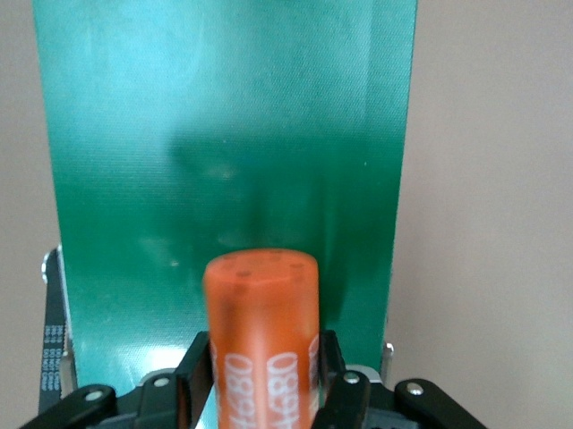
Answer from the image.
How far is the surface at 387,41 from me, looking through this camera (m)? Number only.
0.139

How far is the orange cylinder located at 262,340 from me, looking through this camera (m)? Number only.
0.127

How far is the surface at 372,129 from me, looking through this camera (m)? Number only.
0.147

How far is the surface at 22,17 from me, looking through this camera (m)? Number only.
0.192

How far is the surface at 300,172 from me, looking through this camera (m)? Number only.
0.150

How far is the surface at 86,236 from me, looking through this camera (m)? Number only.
0.151

